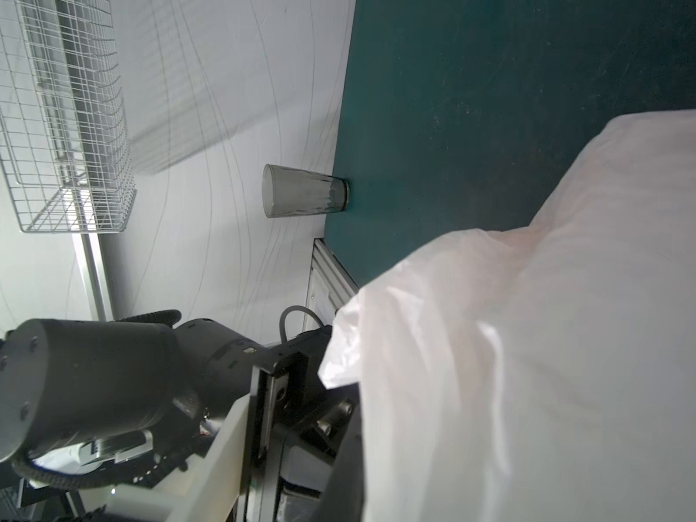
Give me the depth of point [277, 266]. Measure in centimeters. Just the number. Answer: 72.1
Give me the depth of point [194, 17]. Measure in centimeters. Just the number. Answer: 45.7
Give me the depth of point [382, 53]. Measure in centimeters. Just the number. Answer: 43.3
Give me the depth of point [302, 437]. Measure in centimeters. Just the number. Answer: 14.0
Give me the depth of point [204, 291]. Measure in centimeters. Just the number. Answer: 68.3
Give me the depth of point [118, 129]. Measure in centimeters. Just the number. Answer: 48.7
